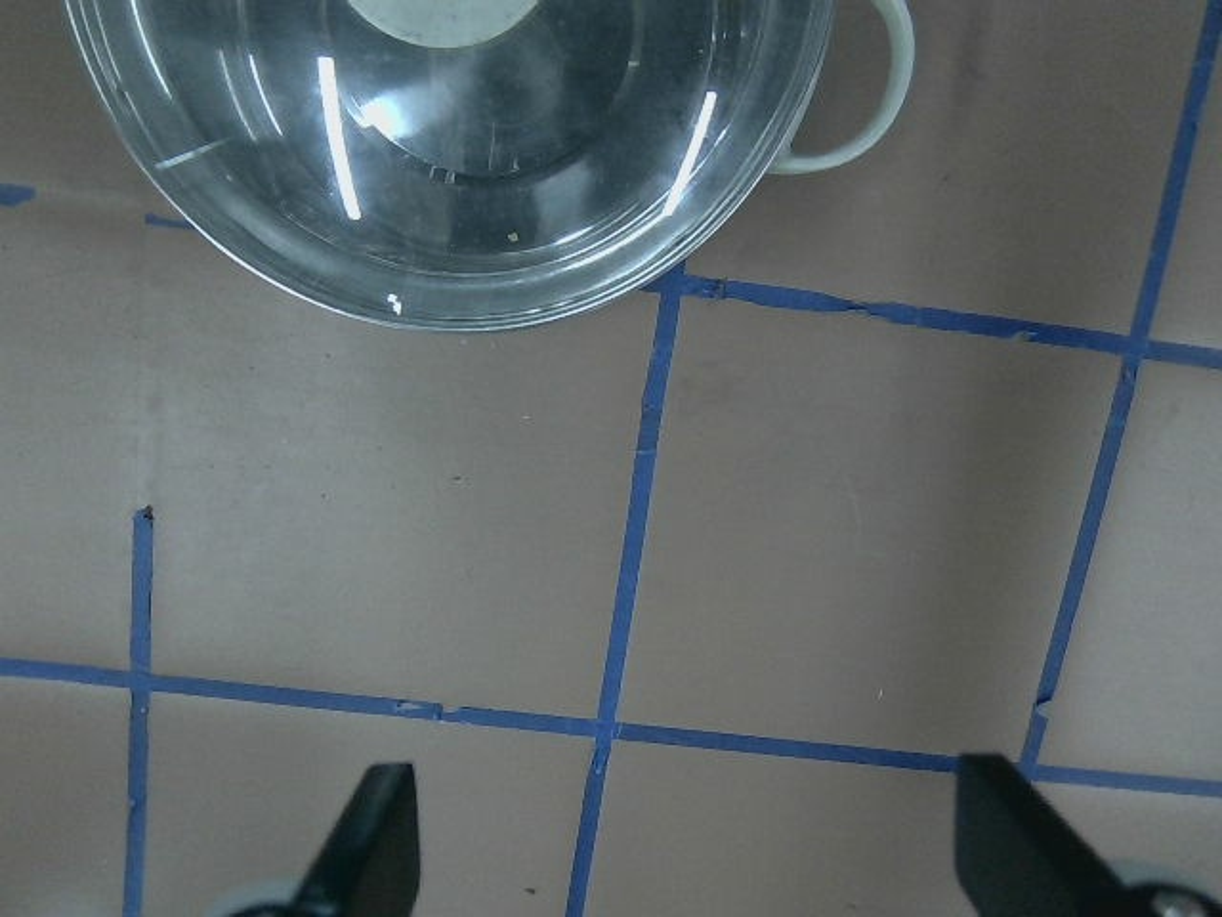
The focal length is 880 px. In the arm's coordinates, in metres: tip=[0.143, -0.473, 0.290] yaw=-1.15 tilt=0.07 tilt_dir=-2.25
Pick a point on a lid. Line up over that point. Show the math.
Lid: pixel (451, 134)
Going straight down, the gripper lands at: (622, 485)
Gap right in the image ≈ -0.073 m
Gap up in the image ≈ 0.165 m
Image right, in the arm's axes = (cos(yaw), sin(yaw)) = (cos(-1.15), sin(-1.15)) = (0.408, -0.913)
Image up, in the arm's axes = (-sin(yaw), cos(yaw)) = (0.913, 0.408)
Move = gap right · image right + gap up · image up = -0.073 · (0.408, -0.913) + 0.165 · (0.913, 0.408) = (0.121, 0.134) m
Goal = tip + move = (0.143, -0.473) + (0.121, 0.134) = (0.264, -0.339) m
Distance to move = √(0.121² + 0.134²) = 0.181 m
Already lined up (within 0.02 m)? 0.181 ≥ 0.02, so no
